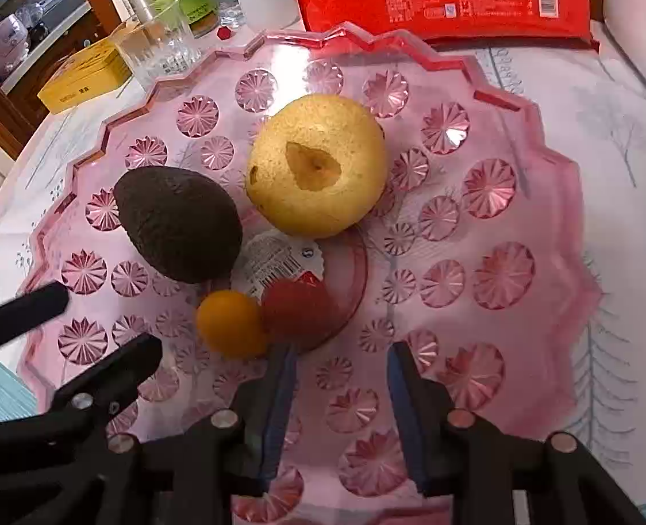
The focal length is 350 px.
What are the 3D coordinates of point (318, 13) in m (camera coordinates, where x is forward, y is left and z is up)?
(0.231, 0.006, 0.200)

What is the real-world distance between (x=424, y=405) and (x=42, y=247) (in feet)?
0.683

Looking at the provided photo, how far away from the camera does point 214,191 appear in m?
0.168

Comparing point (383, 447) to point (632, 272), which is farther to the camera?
point (632, 272)

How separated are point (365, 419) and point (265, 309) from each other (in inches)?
2.70

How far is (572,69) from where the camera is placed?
8.91 inches

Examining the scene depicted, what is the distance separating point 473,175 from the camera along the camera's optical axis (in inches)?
5.90

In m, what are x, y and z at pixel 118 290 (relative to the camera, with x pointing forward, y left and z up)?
(0.178, 0.118, -0.016)

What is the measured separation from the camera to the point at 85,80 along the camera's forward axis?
1.126 feet

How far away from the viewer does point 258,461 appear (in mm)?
68

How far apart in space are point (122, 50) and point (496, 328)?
1.273 ft

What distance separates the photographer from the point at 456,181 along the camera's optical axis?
0.519 ft

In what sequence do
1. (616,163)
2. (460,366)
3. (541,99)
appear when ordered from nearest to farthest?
(460,366)
(616,163)
(541,99)

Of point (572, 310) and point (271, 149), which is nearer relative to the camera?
point (572, 310)

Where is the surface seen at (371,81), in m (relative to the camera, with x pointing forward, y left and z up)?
(0.185, -0.027, 0.106)

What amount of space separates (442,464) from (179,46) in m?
0.383

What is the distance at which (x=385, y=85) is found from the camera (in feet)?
0.594

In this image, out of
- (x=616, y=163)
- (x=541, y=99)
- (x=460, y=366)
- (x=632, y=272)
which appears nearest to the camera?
(x=460, y=366)

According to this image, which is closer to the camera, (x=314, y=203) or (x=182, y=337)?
(x=314, y=203)

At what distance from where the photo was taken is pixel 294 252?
192mm

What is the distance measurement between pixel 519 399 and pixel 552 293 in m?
0.038

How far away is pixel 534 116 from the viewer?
0.402ft

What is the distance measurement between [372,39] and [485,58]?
0.478 ft
